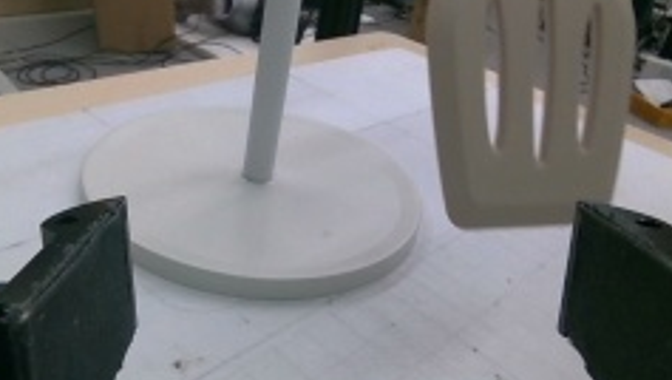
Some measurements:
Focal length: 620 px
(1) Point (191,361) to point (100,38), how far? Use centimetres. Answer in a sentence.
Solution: The real-world distance between point (191,361) and point (100,38) is approximately 225.9 cm.
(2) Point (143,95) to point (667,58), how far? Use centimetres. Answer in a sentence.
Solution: The real-world distance between point (143,95) and point (667,58) is approximately 346.2 cm.
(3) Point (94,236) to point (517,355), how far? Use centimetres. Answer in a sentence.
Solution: The real-world distance between point (94,236) and point (517,355) is approximately 26.0 cm.
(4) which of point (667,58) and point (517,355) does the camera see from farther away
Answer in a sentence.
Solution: As for point (667,58) and point (517,355), the farther away is point (667,58).
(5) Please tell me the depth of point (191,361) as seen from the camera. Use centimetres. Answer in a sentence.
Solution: The estimated depth of point (191,361) from the camera is 26.0 cm.
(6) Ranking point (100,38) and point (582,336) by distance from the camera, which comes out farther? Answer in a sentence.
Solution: Comparing how far point (100,38) and point (582,336) are from the camera, the farther is point (100,38).
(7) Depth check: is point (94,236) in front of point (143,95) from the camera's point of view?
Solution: Yep.
